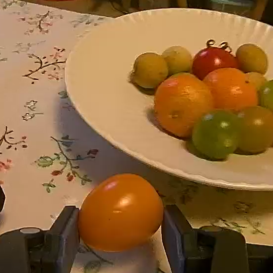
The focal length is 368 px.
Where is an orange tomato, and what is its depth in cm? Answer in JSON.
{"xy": [121, 211], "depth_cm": 13.0}
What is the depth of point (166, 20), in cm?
30.4
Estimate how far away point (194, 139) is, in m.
0.197
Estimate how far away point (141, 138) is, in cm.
20.2
